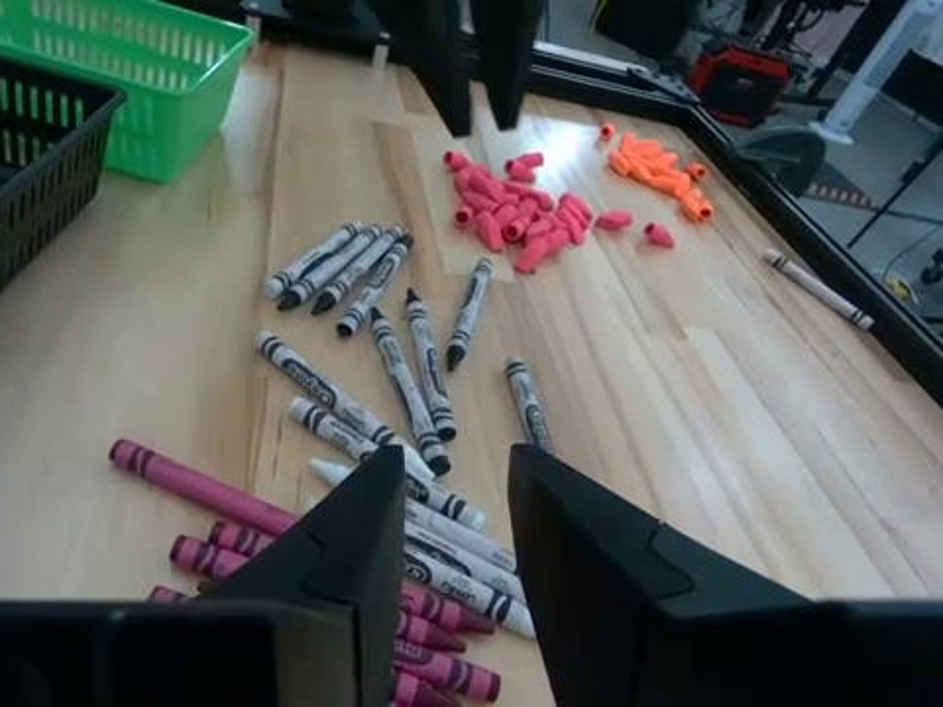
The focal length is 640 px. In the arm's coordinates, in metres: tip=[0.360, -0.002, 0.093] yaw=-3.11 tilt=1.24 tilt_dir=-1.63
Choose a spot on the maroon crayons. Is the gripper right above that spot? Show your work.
Maroon crayons: at (448, 672)
Where the gripper would land: (348, 702)
Gap right in the picture ~ 0.027 m
Gap up in the picture ~ 0.008 m
Picture right, in the arm's axes = (cos(yaw), sin(yaw)) = (cos(-3.11), sin(-3.11)) = (-1.000, -0.032)
Picture up, in the arm's axes = (-sin(yaw), cos(yaw)) = (0.032, -1.000)
Move = gap right * picture right + gap up * picture up = 0.027 * (-1.000, -0.032) + 0.008 * (0.032, -1.000) = (-0.027, -0.009) m
Goal = tip + move = (0.360, -0.002) + (-0.027, -0.009) = (0.333, -0.011) m
Distance to move = sqrt((-0.027)**2 + (-0.009)**2) = 0.028 m
Lined up (within 0.02 m)? 0.028 >= 0.02, so no
